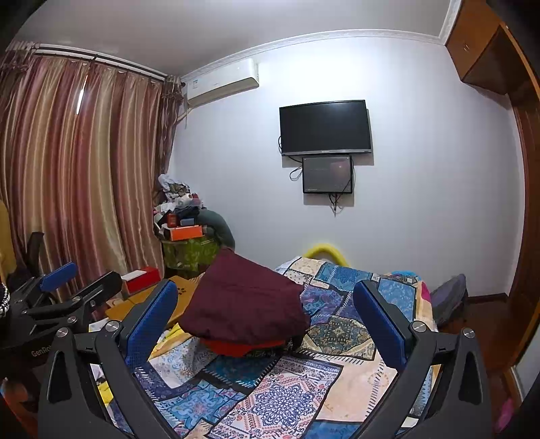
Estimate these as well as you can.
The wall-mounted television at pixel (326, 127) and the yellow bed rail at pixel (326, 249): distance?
98.2cm
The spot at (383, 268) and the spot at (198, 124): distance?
228.5cm
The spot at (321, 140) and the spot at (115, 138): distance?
178.8cm
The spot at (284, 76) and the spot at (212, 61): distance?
93.7cm
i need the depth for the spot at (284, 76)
153.9cm
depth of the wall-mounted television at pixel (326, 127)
143.3cm
